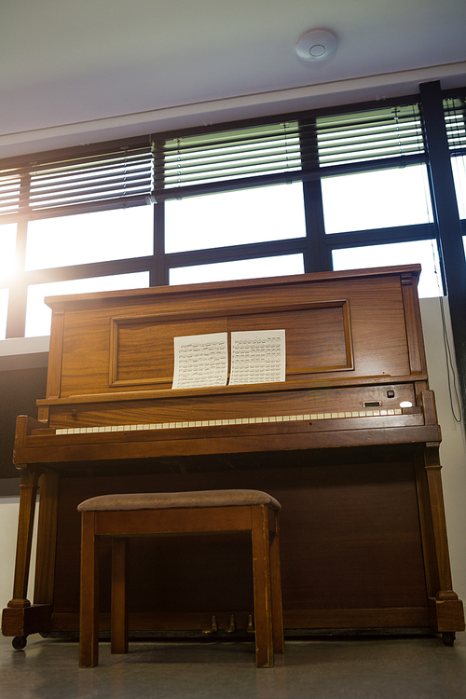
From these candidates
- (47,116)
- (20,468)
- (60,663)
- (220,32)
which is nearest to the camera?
(60,663)

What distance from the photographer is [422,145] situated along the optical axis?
3.56m

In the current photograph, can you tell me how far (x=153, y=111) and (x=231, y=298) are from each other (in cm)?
172

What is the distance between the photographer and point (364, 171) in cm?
366

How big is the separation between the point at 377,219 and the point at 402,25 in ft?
3.31

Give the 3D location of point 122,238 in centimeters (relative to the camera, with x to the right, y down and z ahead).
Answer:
(-71, -71, 388)

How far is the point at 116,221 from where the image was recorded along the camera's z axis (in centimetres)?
392

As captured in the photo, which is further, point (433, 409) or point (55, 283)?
point (55, 283)

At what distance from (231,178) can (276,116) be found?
0.46m

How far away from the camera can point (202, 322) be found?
2727 mm

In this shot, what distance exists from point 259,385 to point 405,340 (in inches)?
24.9

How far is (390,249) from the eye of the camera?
3.50 m

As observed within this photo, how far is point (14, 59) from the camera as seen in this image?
3273 mm

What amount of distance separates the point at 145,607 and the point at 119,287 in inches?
77.5

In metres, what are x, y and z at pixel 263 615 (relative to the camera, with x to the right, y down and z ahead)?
(0.09, 0.76, 1.74)

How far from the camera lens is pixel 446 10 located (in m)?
3.06

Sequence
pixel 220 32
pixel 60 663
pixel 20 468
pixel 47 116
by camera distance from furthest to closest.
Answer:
1. pixel 47 116
2. pixel 220 32
3. pixel 20 468
4. pixel 60 663

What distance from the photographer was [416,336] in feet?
8.18

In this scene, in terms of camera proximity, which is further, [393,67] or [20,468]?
[393,67]

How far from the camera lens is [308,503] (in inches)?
97.7

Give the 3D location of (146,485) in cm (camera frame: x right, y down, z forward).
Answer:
(-37, 58, 260)

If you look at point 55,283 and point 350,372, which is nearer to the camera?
point 350,372

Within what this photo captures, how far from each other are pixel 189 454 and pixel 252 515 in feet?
1.46
